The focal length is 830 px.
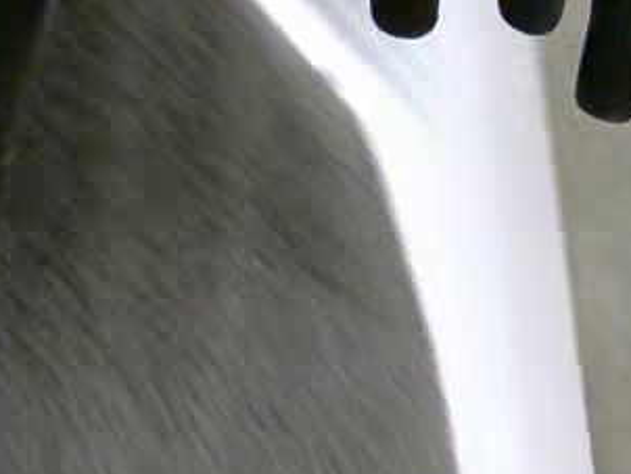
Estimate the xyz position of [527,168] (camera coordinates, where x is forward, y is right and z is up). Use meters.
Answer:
(0.673, 0.174, 0.056)

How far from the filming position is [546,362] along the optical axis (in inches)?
23.00

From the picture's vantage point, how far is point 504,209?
1.917 ft

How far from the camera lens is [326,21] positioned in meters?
0.407

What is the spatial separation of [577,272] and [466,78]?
225 mm

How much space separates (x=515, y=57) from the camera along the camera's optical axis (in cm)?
72.8

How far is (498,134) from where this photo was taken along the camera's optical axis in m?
0.620

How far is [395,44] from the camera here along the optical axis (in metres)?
0.479

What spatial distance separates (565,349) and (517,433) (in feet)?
0.545

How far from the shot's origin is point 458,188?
0.508 m

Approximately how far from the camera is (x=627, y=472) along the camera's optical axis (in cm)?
62.0

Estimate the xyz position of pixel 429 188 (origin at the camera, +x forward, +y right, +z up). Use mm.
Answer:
(466, 64, 26)

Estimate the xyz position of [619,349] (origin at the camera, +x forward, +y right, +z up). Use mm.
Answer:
(661, 252, -93)

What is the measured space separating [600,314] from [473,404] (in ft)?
0.935

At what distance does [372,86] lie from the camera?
43.2 cm
